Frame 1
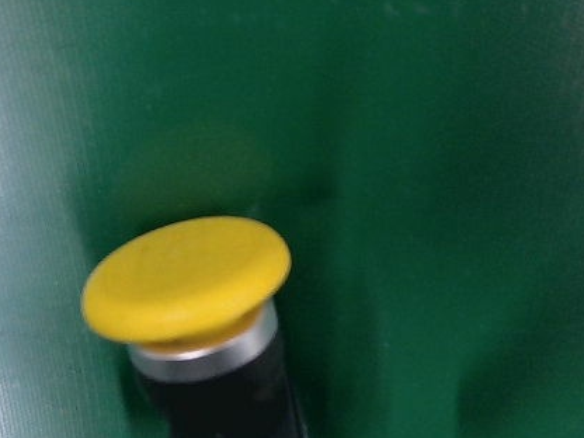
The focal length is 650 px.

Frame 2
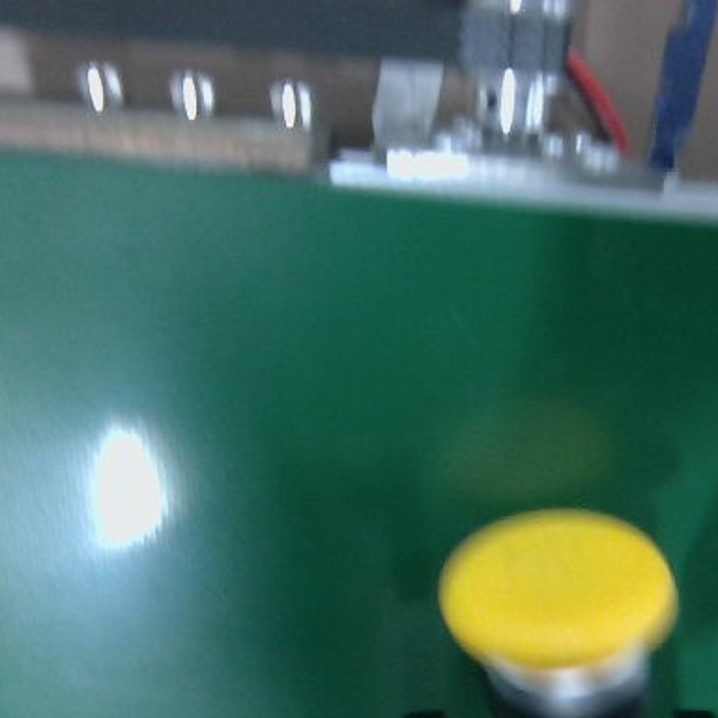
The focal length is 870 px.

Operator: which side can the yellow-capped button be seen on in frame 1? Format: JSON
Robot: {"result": "left"}
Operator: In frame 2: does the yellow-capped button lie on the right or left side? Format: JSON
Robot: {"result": "right"}
